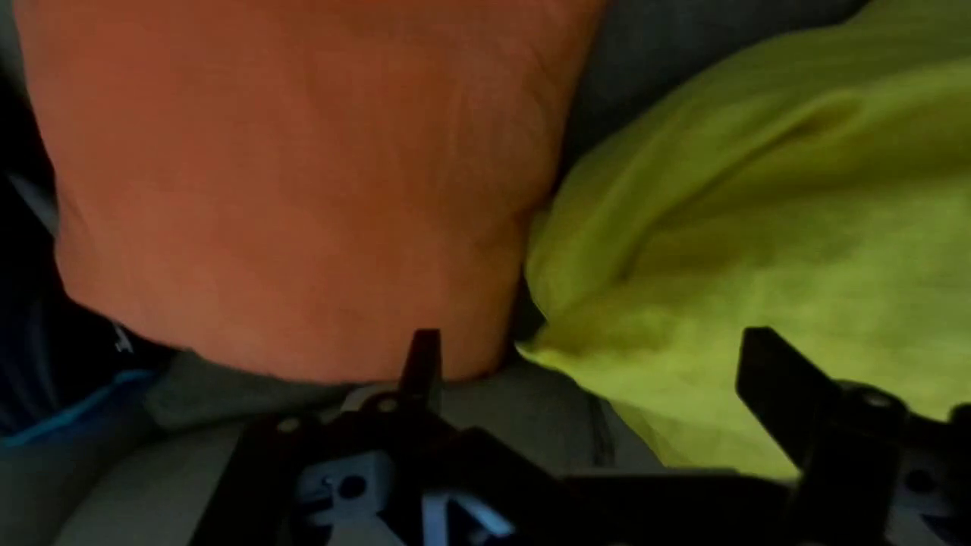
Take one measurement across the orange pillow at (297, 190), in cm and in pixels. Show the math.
Actual size: about 34.3 cm
Opposite edges: (58, 190), (548, 190)
Size in pixels = 548 - 58 = 490 px
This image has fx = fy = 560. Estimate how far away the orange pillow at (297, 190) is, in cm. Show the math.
Distance = focal length * actual size / size in pixels = 560 * 34.3 / 490 = 39.2 cm
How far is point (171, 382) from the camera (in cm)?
61.6
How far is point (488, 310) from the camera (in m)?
0.473
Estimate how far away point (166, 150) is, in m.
0.360
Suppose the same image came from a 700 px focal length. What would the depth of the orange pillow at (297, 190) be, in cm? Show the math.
Distance = focal length * actual size / size in pixels = 700 * 34.3 / 490 = 49.0 cm
